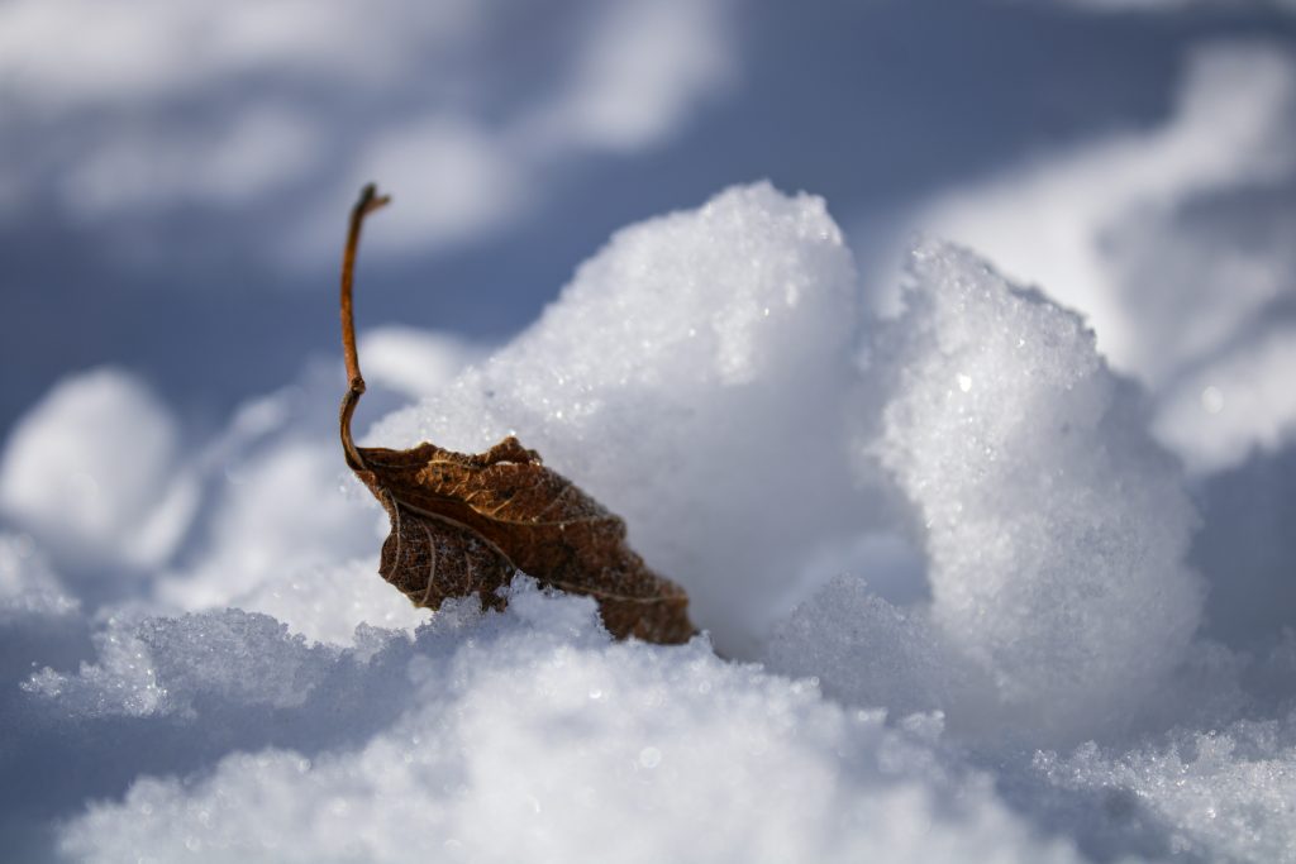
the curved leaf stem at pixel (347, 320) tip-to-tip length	33 millimeters.
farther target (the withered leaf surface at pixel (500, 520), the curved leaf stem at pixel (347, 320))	The withered leaf surface.
